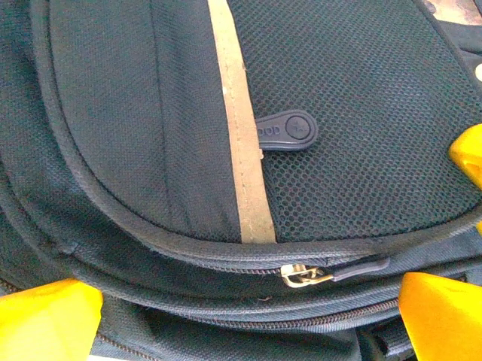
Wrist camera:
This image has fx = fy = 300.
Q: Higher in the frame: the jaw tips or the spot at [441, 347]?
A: the jaw tips
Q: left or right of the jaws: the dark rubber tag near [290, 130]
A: right
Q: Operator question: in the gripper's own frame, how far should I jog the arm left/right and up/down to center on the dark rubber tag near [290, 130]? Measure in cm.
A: 1.3 cm right, then 4.5 cm up
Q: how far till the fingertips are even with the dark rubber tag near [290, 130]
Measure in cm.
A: 2.4 cm
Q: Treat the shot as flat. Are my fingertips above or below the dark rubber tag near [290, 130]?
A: below
